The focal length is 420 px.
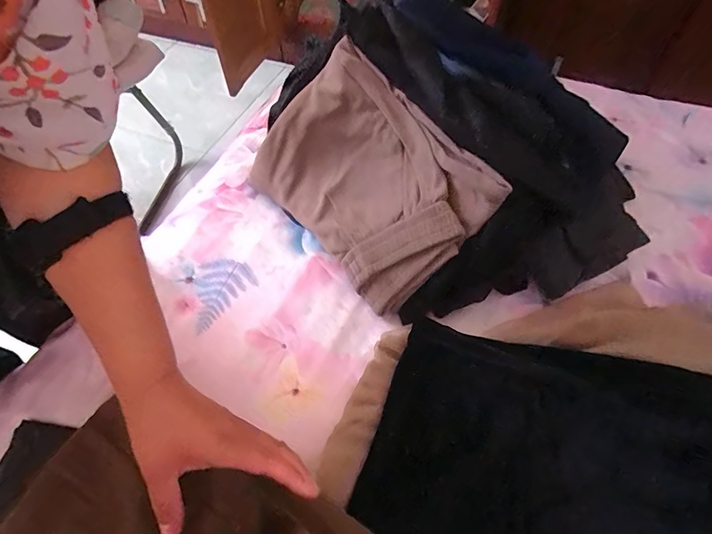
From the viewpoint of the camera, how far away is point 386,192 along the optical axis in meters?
0.540

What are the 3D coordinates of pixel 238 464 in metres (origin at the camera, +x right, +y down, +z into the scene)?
(-0.091, 0.152, 0.323)

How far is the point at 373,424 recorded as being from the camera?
0.440 meters

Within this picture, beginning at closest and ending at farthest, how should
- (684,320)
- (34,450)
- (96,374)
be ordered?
(34,450) < (96,374) < (684,320)

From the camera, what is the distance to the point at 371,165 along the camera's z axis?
55.5 centimetres

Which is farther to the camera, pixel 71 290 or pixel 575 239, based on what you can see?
pixel 575 239

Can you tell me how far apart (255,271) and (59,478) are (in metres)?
0.305

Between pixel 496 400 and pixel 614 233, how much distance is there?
281 millimetres

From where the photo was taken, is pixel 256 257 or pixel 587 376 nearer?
pixel 587 376

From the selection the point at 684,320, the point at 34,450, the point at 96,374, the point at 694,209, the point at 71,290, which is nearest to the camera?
the point at 71,290

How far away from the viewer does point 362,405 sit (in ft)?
1.465

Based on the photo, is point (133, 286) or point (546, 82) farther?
point (546, 82)

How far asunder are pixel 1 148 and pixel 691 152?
91.8 centimetres

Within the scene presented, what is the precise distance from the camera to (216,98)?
196.2cm

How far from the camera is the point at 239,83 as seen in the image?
151.9 centimetres

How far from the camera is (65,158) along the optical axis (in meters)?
0.277

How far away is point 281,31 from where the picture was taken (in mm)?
1608

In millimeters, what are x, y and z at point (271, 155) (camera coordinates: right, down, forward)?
(-126, -165, 623)

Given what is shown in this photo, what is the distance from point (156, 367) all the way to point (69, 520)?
7.40 inches

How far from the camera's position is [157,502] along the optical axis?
31.0 centimetres

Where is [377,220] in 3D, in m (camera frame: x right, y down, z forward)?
(0.026, -0.058, 0.538)

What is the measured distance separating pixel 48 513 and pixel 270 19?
1.610 meters

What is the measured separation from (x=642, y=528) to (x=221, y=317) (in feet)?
1.567
